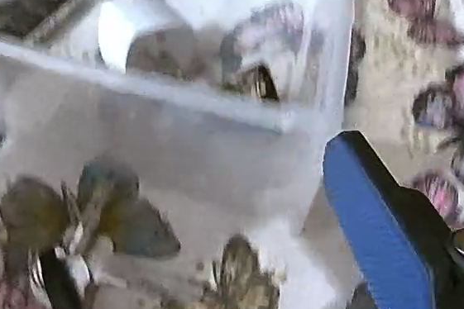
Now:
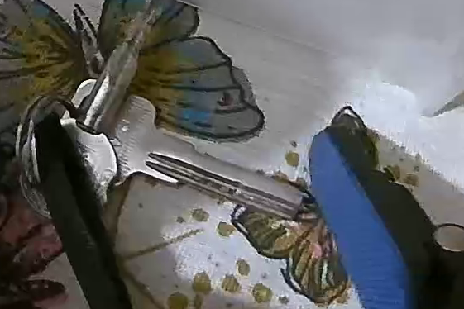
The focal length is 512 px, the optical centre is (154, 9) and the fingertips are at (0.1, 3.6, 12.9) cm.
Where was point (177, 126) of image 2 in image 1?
[126, 252]
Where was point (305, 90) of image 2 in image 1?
[209, 229]
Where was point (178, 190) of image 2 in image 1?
[127, 289]
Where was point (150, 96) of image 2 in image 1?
[109, 235]
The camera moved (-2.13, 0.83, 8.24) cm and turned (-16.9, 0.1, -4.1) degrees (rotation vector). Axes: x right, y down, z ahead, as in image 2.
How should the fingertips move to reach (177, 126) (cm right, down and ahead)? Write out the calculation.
Match in image 1: (126, 252)
Lens distortion: too large to triangulate
Depth ≈ 12.1 cm
Right of the camera = (x - centre x) * depth / focal length = (177 - 154) * 12.1 / 512 = 0.5 cm
Down from the camera = (y - centre y) * depth / focal length = (126 - 9) * 12.1 / 512 = 2.8 cm
From the fingertips = (right, down, depth) - fingertips = (0.5, 2.8, 12.1) - (0.1, 3.6, 12.9) = (0.4, -0.8, -0.8) cm
Between the fingers? maybe
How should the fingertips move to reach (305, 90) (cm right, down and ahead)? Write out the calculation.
Match in image 1: (209, 229)
Lens distortion: significant, but it mostly cancels in the depth
Corrected for the turn = (209, 229) rotated by (16.9, -0.1, 4.1) degrees = (194, 69)
Parallax in x = 194 - 305 = -111 px
Pixels from centre = 194 - 154 = 40 px
Depth = (focal length * move right - pixels from centre * move ahead) / parallax = (512 * (-2.13) - 40 * 8.24) / (-111) = (-1090.56 - 329.6) / (-111) = -1420.16 / (-111) = 12.8 cm
Right of the camera = (x - centre x) * depth / focal length = (305 - 154) * 12.8 / 512 = 3.8 cm
Down from the camera = (y - centre y) * depth / focal length = (90 - 9) * 12.8 / 512 = 2.0 cm
From the fingertips = (right, down, depth) - fingertips = (3.8, 2.0, 12.8) - (0.1, 3.6, 12.9) = (3.7, -1.6, -0.1) cm
Between the fingers? maybe
